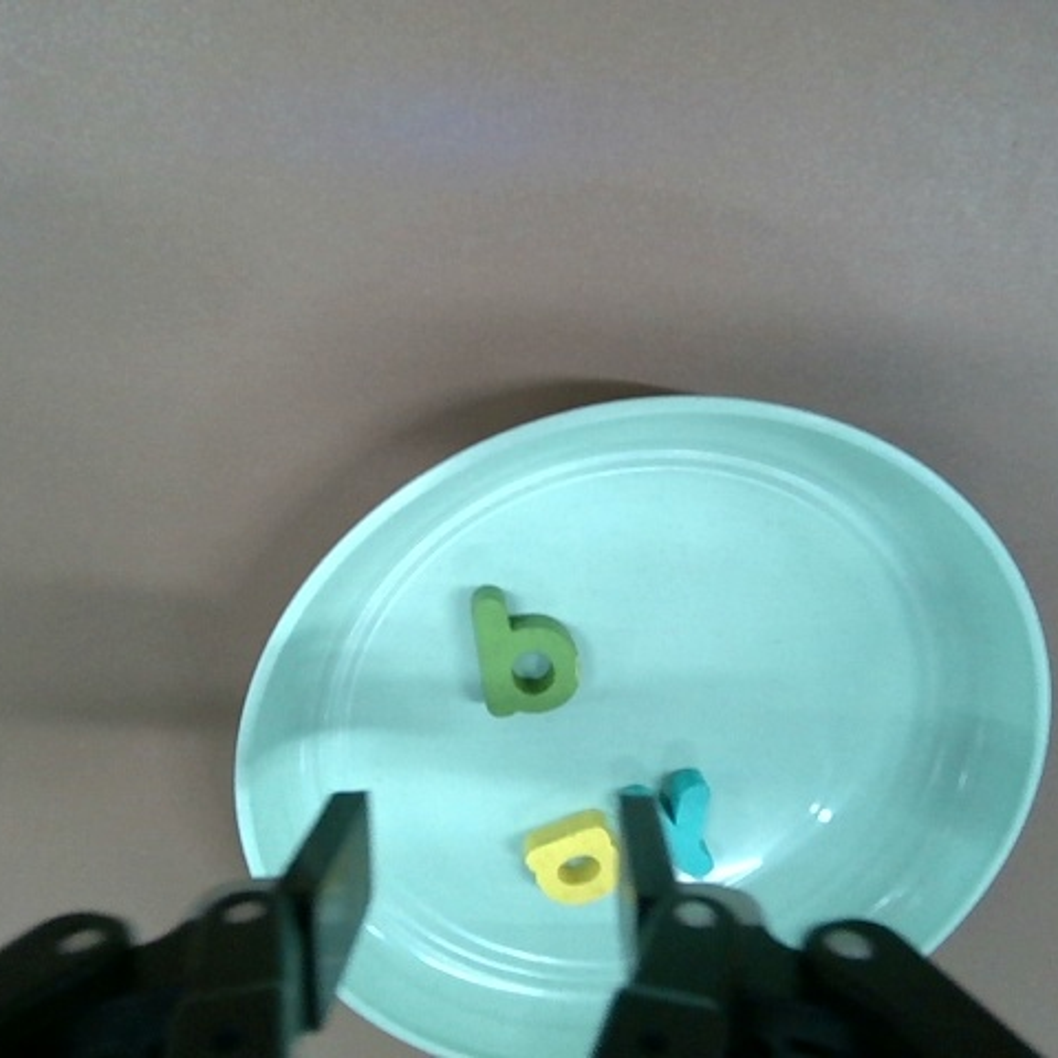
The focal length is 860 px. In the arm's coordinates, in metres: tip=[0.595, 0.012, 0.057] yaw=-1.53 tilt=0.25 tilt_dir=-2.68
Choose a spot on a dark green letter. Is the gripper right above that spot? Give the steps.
Dark green letter: pixel (521, 653)
Going straight down, the gripper lands at: (487, 708)
Error right in the image ≈ 0.010 m
Error up in the image ≈ 0.013 m
Image right, in the arm's axes = (cos(yaw), sin(yaw)) = (cos(-1.53), sin(-1.53)) = (0.041, -0.999)
Image up, in the arm's axes = (-sin(yaw), cos(yaw)) = (0.999, 0.041)
Move = error right × image right + error up × image up = 0.010 × (0.041, -0.999) + 0.013 × (0.999, 0.041) = (0.013, -0.009) m
Goal = tip + move = (0.595, 0.012) + (0.013, -0.009) = (0.608, 0.003) m
Distance to move = √(0.013² + (-0.009)²) = 0.016 m
Lined up (within 0.02 m)? 0.016 < 0.02, so yes
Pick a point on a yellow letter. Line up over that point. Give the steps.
Yellow letter: pixel (571, 856)
Going straight down, the gripper lands at: (487, 708)
Error right in the image ≈ 0.021 m
Error up in the image ≈ -0.049 m
Image right, in the arm's axes = (cos(yaw), sin(yaw)) = (cos(-1.53), sin(-1.53)) = (0.041, -0.999)
Image up, in the arm's axes = (-sin(yaw), cos(yaw)) = (0.999, 0.041)
Move = error right × image right + error up × image up = 0.021 × (0.041, -0.999) + (-0.049) × (0.999, 0.041) = (-0.048, -0.023) m
Goal = tip + move = (0.595, 0.012) + (-0.048, -0.023) = (0.547, -0.011) m
Distance to move = √((-0.048)² + (-0.023)²) = 0.053 m
Already lined up (within 0.02 m)? 0.053 ≥ 0.02, so no
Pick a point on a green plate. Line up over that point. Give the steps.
Green plate: pixel (882, 598)
Going straight down, the gripper lands at: (487, 708)
Error right in the image ≈ 0.100 m
Error up in the image ≈ 0.023 m
Image right, in the arm's axes = (cos(yaw), sin(yaw)) = (cos(-1.53), sin(-1.53)) = (0.041, -0.999)
Image up, in the arm's axes = (-sin(yaw), cos(yaw)) = (0.999, 0.041)
Move = error right × image right + error up × image up = 0.100 × (0.041, -0.999) + 0.023 × (0.999, 0.041) = (0.027, -0.099) m
Goal = tip + move = (0.595, 0.012) + (0.027, -0.099) = (0.622, -0.087) m
Distance to move = √(0.027² + (-0.099)²) = 0.103 m
Already lined up (within 0.02 m)? 0.103 ≥ 0.02, so no
